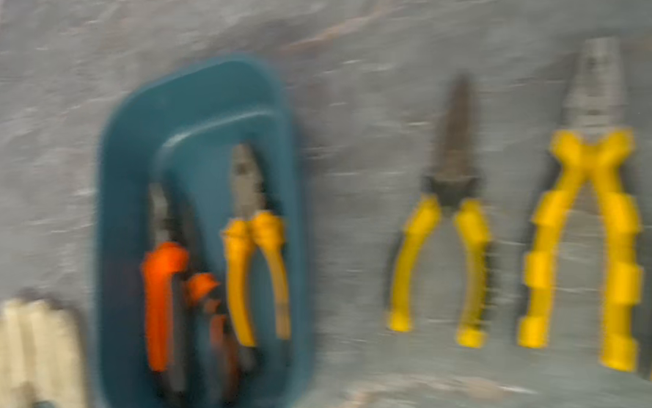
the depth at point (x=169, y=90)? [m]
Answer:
0.379 m
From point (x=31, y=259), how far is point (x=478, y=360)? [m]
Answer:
0.413 m
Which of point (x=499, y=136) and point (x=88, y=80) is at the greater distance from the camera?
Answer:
point (x=88, y=80)
